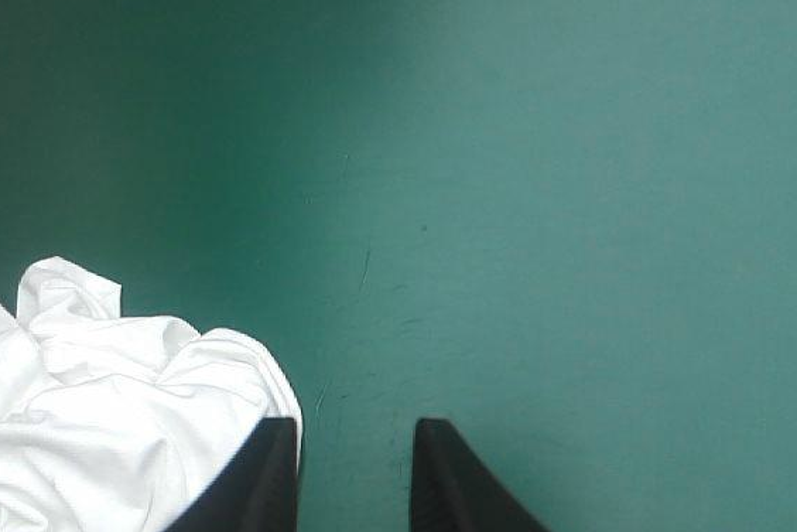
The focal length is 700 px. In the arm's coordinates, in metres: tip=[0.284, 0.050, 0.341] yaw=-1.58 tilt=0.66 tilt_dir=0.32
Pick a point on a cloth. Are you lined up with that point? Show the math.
Cloth: pixel (62, 426)
Spot straight below the gripper: (463, 471)
Offset right in the picture ≈ -0.226 m
Offset up in the picture ≈ 0.021 m
Picture right, in the arm's axes = (cos(yaw), sin(yaw)) = (cos(-1.58), sin(-1.58)) = (-0.009, -1.000)
Picture up, in the arm's axes = (-sin(yaw), cos(yaw)) = (1.000, -0.009)
Move = offset right · picture right + offset up · picture up = -0.226 · (-0.009, -1.000) + 0.021 · (1.000, -0.009) = (0.023, 0.226) m
Goal = tip + move = (0.284, 0.050) + (0.023, 0.226) = (0.307, 0.276) m
Length of the move = √(0.023² + 0.226²) = 0.227 m
Lined up (within 0.02 m)? 0.227 ≥ 0.02, so no
